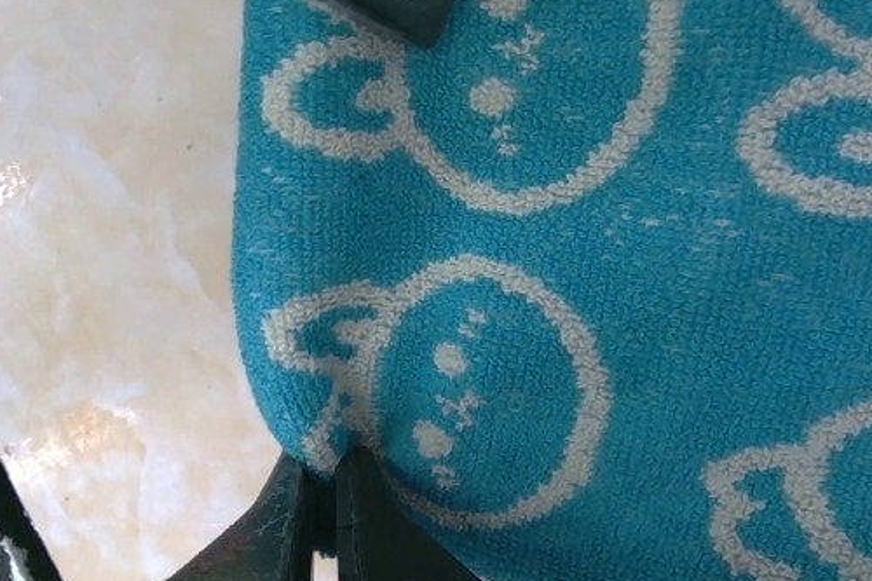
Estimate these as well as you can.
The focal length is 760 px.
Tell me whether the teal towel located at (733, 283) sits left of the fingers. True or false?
False.

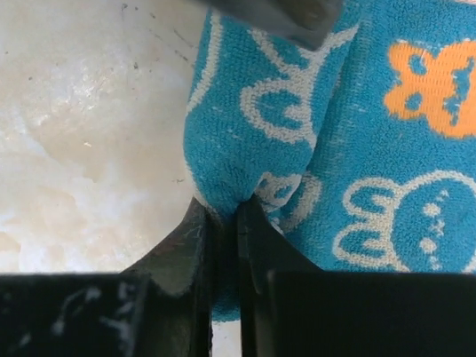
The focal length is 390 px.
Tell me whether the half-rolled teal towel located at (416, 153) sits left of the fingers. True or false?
False.

